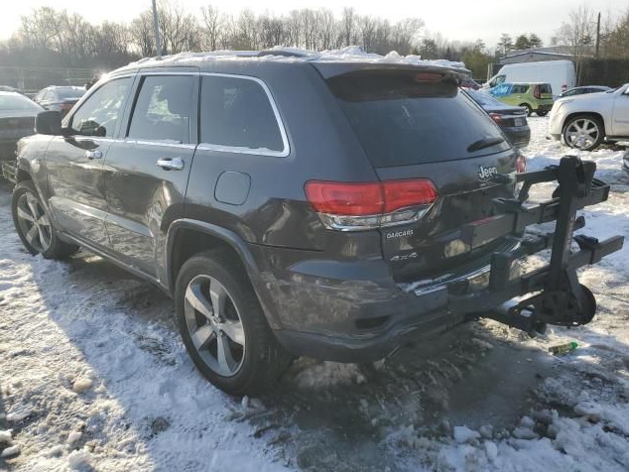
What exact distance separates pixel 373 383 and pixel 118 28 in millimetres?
74334

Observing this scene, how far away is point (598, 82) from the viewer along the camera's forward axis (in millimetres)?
41187

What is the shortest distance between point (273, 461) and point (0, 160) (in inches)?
332

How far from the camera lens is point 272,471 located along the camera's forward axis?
2.48 metres

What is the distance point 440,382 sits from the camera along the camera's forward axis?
10.3ft

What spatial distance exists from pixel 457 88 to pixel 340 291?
1.64 meters

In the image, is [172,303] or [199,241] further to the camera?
[172,303]

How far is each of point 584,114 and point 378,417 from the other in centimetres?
1101

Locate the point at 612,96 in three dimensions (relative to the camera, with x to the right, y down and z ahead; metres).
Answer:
(6.41, -3.00, 11.34)

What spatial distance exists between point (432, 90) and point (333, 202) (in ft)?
3.63

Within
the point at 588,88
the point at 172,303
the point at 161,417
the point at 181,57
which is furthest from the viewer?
the point at 588,88

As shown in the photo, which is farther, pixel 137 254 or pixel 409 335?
pixel 137 254

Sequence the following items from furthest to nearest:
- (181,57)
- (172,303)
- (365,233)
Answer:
(172,303), (181,57), (365,233)

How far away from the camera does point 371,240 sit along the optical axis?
234cm

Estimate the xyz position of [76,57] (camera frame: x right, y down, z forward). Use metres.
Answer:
(-28.81, -21.72, 63.94)

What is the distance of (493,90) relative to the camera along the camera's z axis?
2870cm

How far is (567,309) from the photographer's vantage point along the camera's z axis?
2822mm

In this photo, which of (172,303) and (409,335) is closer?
(409,335)

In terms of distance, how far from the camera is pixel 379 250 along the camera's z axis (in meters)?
2.36

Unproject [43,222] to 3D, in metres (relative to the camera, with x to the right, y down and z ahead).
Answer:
(-2.68, -0.13, 5.21)

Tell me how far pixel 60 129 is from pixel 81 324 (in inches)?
63.5

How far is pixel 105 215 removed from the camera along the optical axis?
3902 millimetres

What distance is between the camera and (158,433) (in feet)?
9.08
